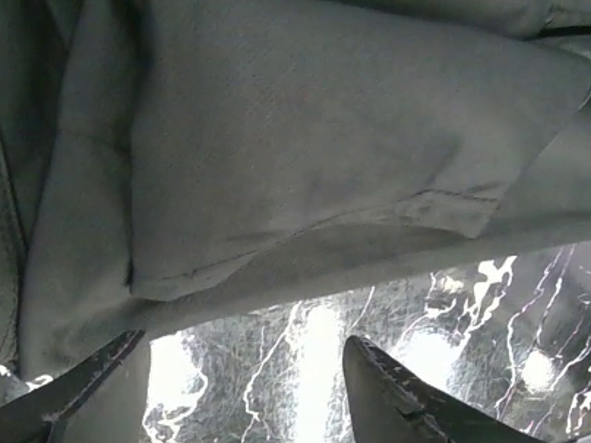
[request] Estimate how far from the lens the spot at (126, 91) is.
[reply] about 14.6 cm
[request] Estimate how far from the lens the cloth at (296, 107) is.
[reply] about 15.4 cm
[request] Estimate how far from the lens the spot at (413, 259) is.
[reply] about 24.0 cm
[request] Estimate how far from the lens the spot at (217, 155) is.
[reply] about 15.0 cm
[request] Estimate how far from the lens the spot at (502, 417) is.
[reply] about 35.2 cm
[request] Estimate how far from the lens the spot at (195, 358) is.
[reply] about 22.4 cm
